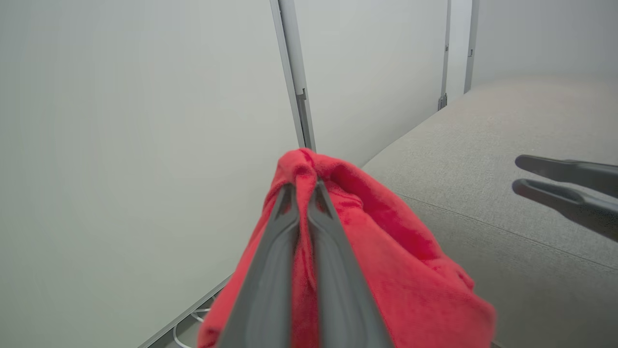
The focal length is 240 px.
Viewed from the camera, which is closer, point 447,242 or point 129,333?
point 447,242

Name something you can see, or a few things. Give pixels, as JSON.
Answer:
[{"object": "red cloth", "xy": [386, 251]}]

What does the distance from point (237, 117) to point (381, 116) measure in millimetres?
674

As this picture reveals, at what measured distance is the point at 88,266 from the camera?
0.430 m

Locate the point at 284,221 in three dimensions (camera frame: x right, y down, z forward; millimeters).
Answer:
(-8, 17, 75)

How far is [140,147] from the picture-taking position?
452 mm

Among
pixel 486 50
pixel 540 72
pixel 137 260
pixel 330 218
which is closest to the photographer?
pixel 330 218

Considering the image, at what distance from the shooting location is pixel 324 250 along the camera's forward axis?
0.065 meters

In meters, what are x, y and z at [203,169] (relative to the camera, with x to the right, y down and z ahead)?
(-0.248, 0.007, 0.547)

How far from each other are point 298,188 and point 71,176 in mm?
508

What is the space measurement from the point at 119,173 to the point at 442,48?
61.01 inches

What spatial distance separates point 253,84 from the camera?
58.8 cm

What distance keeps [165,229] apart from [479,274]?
0.607 metres

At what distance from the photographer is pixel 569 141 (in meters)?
0.431

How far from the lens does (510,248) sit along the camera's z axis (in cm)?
32.0

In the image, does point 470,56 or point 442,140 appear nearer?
point 442,140

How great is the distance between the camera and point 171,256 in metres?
0.539

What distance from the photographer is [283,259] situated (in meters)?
0.064
